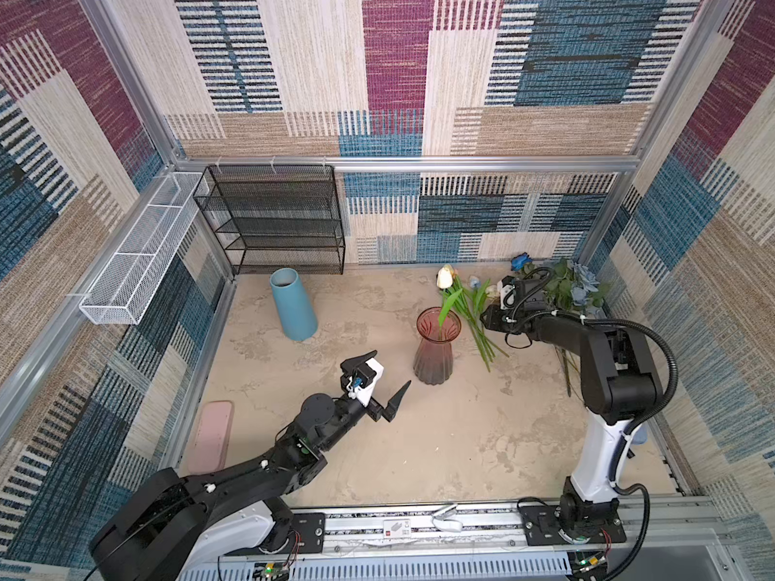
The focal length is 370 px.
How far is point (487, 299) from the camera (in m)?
1.146
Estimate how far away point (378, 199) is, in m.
1.095
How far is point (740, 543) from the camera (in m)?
0.729
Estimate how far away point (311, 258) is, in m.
1.243
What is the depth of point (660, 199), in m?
0.915
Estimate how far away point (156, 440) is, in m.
0.871
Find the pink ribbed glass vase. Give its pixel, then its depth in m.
(432, 365), 1.017 m
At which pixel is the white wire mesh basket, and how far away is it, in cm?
(124, 293), 71.4 cm
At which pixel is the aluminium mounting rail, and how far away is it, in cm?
(680, 529), 75.8 cm
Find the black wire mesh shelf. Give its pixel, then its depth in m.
(266, 220), 1.129 m
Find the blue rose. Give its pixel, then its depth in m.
(517, 263), 1.190 m
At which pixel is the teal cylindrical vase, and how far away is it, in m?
(296, 315), 0.974 m
